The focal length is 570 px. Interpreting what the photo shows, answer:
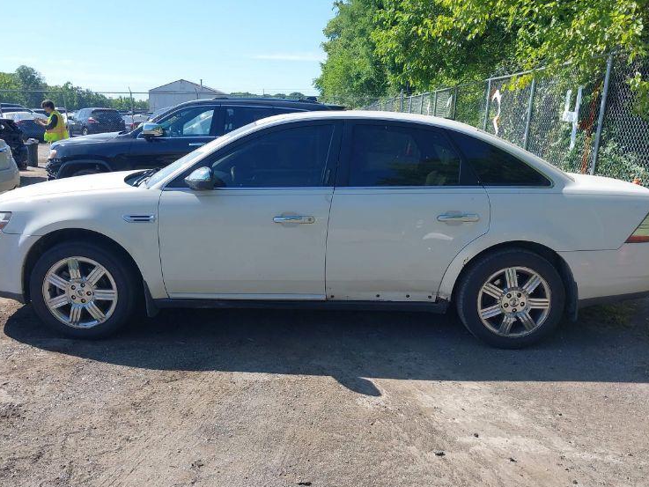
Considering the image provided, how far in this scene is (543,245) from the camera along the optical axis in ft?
14.4

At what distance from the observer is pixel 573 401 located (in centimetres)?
376

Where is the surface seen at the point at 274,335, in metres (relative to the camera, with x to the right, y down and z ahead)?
(-0.41, 0.76, 4.69)

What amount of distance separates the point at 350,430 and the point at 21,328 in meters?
3.02

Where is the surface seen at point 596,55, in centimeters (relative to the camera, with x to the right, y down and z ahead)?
(343, -236, 729)

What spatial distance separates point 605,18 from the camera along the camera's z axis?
6.72 metres

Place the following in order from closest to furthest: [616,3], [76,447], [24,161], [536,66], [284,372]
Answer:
1. [76,447]
2. [284,372]
3. [616,3]
4. [536,66]
5. [24,161]

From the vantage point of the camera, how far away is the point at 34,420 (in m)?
3.37

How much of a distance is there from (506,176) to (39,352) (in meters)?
3.80

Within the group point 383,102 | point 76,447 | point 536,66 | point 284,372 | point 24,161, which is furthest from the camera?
point 383,102

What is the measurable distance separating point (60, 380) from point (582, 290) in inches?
152

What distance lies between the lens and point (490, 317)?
4.47 meters

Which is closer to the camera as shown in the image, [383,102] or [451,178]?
[451,178]

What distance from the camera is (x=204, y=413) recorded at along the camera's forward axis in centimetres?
348

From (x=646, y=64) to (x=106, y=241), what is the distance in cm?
664

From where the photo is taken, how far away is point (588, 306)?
4930mm

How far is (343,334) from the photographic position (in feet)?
15.6

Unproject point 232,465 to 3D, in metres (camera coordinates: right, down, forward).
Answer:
(-0.48, 1.16, 2.98)

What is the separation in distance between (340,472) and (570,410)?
64.2 inches

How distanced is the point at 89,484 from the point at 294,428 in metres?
1.13

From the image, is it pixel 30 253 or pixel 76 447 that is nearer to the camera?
pixel 76 447

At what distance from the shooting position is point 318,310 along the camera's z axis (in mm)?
5294
